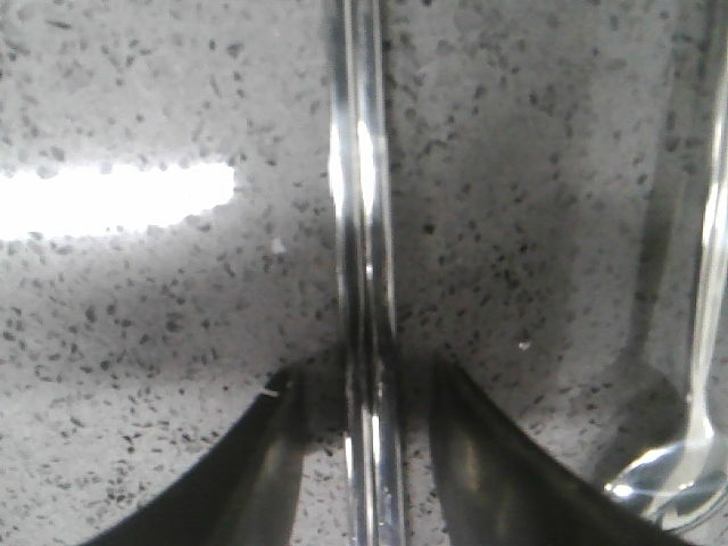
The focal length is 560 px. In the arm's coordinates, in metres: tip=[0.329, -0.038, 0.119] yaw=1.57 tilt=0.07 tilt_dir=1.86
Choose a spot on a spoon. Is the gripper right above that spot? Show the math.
Spoon: at (673, 486)
Spot straight below the gripper: (371, 393)
Gap right in the picture ≈ 0.077 m
Gap up in the picture ≈ -0.036 m
Picture right, in the arm's axes = (cos(yaw), sin(yaw)) = (cos(1.57), sin(1.57)) = (0.001, 1.000)
Picture up, in the arm's axes = (-sin(yaw), cos(yaw)) = (-1.000, 0.001)
Move = gap right × picture right + gap up × picture up = 0.077 × (0.001, 1.000) + (-0.036) × (-1.000, 0.001) = (0.036, 0.077) m
New position = tip + move = (0.329, -0.038) + (0.036, 0.077) = (0.365, 0.039) m
Length of the move = √(0.036² + 0.077²) = 0.085 m
Lined up (within 0.02 m)? 0.085 ≥ 0.02, so no
